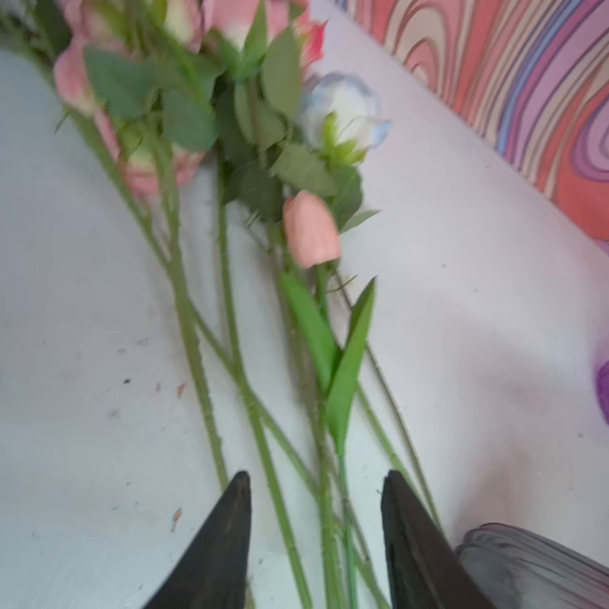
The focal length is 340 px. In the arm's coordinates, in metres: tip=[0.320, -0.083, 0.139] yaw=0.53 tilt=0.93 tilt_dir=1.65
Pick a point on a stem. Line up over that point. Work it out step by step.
Stem: pixel (224, 242)
Going straight down, the gripper lands at: (202, 460)
Offset right in the image ≈ 0.001 m
Offset up in the image ≈ 0.132 m
Image right, in the arm's axes = (cos(yaw), sin(yaw)) = (cos(0.53), sin(0.53)) = (0.863, 0.506)
Image up, in the arm's axes = (-sin(yaw), cos(yaw)) = (-0.506, 0.863)
Move = offset right · image right + offset up · image up = 0.001 · (0.863, 0.506) + 0.132 · (-0.506, 0.863) = (-0.066, 0.114) m
New position = tip + move = (0.320, -0.083) + (-0.066, 0.114) = (0.254, 0.031) m
Length of the move = √((-0.066)² + 0.114²) = 0.132 m
Lined up before the move (within 0.02 m)? 0.132 ≥ 0.02, so no
